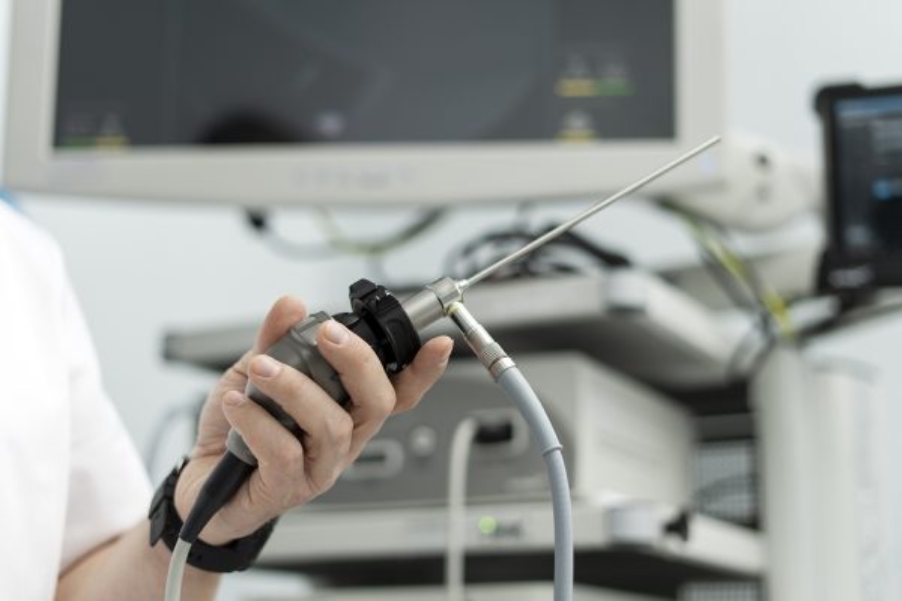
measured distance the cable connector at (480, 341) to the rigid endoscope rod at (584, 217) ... 9.3 cm
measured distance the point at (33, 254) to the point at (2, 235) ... 3.4 cm
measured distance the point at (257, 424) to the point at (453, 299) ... 12.9 cm
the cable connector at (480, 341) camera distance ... 115.5 cm
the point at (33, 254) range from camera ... 169.2 cm
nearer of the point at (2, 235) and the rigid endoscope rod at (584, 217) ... the rigid endoscope rod at (584, 217)
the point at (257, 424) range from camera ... 114.2 cm
